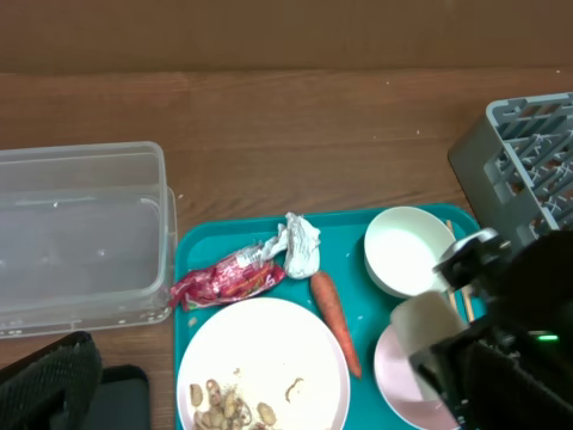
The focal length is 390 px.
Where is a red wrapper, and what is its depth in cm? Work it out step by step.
Location: (220, 284)
Edge pixels: (170, 305), (272, 261)
Size in pixels = √((272 − 170)² + (305 − 261)²) = 111 px
Physical size ≈ 13.0 cm
Depth = focal length × physical size / size in pixels = 390 × 13.0 / 111 = 45.7 cm
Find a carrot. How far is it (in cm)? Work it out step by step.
Location: (321, 282)
Edge pixels: (317, 273), (358, 377)
Size in pixels = √((358 − 317)² + (377 − 273)²) = 112 px
Physical size ≈ 12.6 cm
Depth = focal length × physical size / size in pixels = 390 × 12.6 / 112 = 43.9 cm
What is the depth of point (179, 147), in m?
0.580
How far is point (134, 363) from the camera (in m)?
0.437
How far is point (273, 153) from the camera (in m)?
0.587
